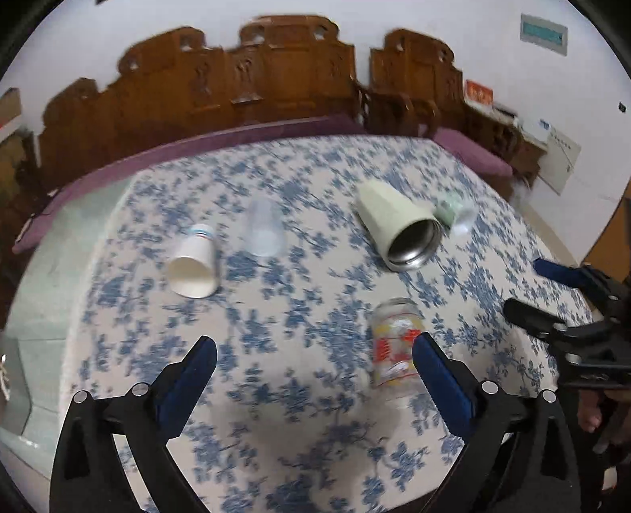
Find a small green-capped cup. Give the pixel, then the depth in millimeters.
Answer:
(454, 210), 371 millimeters

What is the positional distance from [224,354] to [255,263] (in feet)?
0.454

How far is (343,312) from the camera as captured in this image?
291mm

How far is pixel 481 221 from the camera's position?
43.6 centimetres

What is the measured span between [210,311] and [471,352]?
0.335m

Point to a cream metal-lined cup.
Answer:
(400, 232)

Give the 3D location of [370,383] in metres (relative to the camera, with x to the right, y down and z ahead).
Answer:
(0.058, 0.133, 0.230)

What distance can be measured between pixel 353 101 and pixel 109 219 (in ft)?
4.231

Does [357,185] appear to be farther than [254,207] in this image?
Yes

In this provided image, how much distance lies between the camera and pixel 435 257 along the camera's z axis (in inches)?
14.10

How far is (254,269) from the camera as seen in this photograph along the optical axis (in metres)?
0.334

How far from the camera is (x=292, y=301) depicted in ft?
0.983

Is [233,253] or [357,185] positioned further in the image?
[357,185]

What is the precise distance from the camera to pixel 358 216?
0.420 meters

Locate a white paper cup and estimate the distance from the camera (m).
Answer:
(194, 268), 0.269 m

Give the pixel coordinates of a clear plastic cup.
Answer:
(264, 232)

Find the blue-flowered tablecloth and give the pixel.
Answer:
(316,316)

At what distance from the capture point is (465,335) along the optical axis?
0.870ft

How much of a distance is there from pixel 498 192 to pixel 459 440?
1358 mm

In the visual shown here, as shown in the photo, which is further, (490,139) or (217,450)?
(490,139)

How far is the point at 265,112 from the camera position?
1122 millimetres

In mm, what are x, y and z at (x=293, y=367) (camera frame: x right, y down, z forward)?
(-24, 118, 242)
